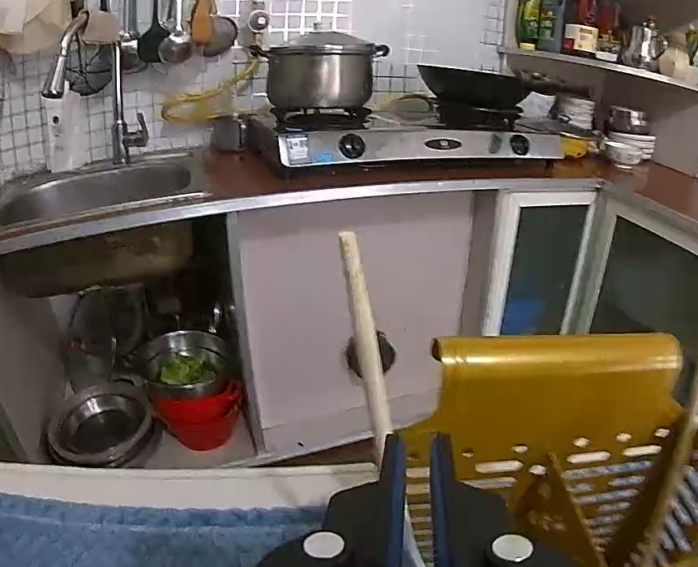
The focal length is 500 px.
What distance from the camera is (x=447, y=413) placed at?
0.579ft

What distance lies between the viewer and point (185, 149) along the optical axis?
129.5 cm

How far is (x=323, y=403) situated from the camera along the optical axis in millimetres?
1238

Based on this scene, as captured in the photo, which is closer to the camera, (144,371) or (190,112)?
(144,371)

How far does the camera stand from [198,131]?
51.67 inches

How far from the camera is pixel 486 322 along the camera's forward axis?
1.23 metres

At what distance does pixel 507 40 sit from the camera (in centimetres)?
153.0

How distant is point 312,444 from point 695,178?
1.48m

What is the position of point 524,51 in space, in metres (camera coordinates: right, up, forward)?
(0.559, 0.790, 1.476)

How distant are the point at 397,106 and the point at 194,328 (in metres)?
0.84

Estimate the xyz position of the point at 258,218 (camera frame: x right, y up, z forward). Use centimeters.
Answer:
(-17.5, 12.5, 95.0)

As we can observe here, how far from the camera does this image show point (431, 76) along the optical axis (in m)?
1.19

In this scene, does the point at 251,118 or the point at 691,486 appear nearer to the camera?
the point at 691,486

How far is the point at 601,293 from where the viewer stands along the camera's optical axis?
4.039 feet

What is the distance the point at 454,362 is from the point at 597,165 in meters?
1.37

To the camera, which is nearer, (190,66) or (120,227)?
(120,227)

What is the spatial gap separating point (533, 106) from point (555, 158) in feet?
1.43

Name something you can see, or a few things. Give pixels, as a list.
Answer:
- chopstick (365,346)
